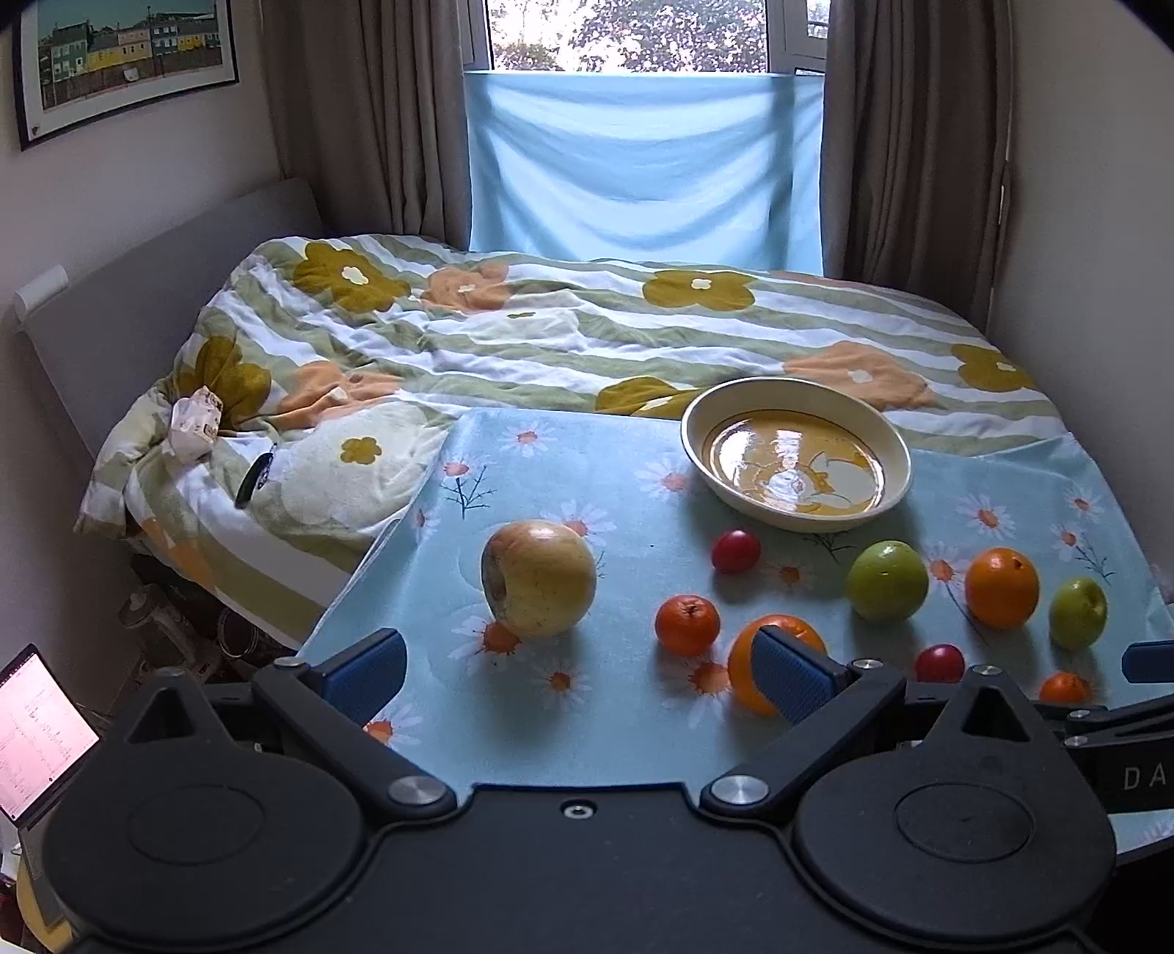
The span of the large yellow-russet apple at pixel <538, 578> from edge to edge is 6.6 cm.
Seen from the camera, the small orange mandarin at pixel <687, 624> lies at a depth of 30.4 cm.
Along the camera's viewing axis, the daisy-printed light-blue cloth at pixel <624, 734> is 28.2 cm out.
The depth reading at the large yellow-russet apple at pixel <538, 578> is 30.0 cm.
